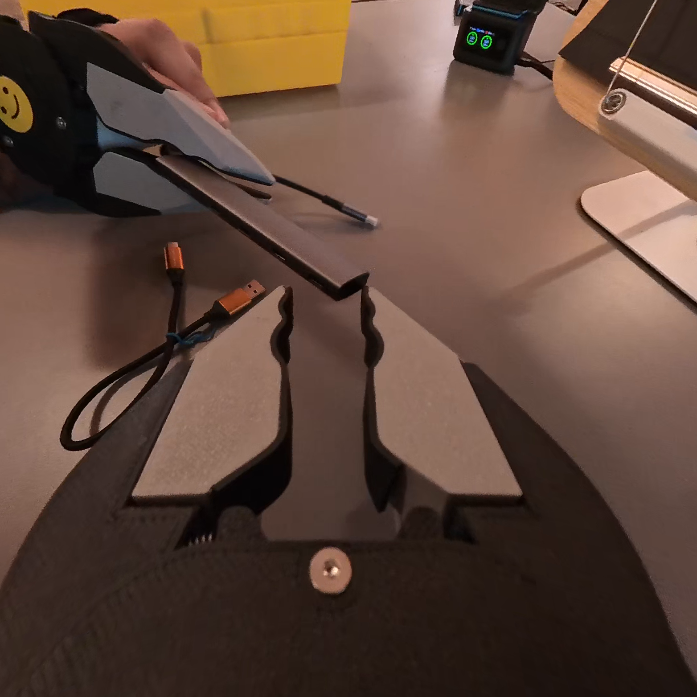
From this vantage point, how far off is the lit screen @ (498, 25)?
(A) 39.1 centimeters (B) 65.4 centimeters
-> A
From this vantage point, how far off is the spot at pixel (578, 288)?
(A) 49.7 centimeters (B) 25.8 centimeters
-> B
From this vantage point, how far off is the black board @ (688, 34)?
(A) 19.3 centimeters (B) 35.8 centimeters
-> A
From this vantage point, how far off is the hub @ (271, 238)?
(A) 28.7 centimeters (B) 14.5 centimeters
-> B
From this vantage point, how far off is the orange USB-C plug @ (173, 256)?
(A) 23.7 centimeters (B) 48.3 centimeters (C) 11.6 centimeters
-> A
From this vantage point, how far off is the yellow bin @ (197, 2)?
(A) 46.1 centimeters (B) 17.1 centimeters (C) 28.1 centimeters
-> C
